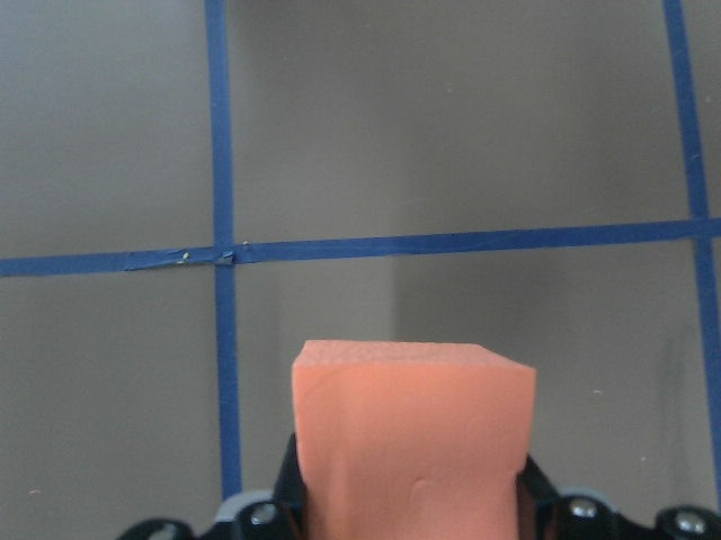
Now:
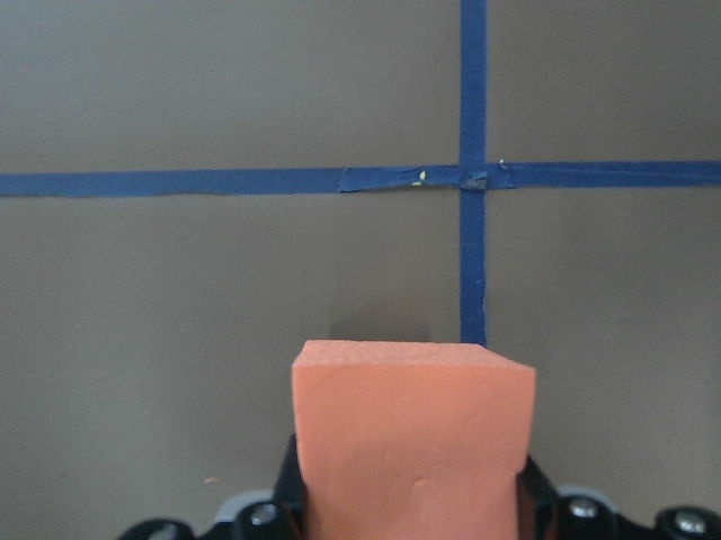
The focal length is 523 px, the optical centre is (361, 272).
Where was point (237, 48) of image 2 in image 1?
[46, 166]
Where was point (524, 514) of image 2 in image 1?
on the gripper
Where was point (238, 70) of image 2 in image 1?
[47, 182]
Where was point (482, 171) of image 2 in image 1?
[230, 251]
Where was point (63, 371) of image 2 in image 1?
out of view
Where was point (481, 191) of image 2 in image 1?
[230, 266]
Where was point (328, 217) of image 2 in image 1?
[116, 290]
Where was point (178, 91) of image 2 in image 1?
[2, 200]
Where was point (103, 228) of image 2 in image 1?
out of view
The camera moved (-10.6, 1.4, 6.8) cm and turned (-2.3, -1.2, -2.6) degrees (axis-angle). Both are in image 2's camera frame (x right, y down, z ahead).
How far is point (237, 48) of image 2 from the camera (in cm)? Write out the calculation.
In image 1: (46, 166)
Lens distortion: small
Corrected for the turn = (46, 166) rotated by (2.3, 1.2, 2.6) degrees = (63, 131)
Shift in x = 63 − 237 = -174 px
Pixels from centre = 63 − 361 = -298 px
Depth = (focal length × move right − pixels from centre × move ahead) / shift = (523 × (-10.6) − (-298) × 6.8) / (-174) = (-5543.8 − (-2026.4)) / (-174) = -3517.4 / (-174) = 20.2 cm
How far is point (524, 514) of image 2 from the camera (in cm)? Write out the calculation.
In image 1: it moves with the camera, so can't triangulate
Estimated depth ≈ 11.7 cm
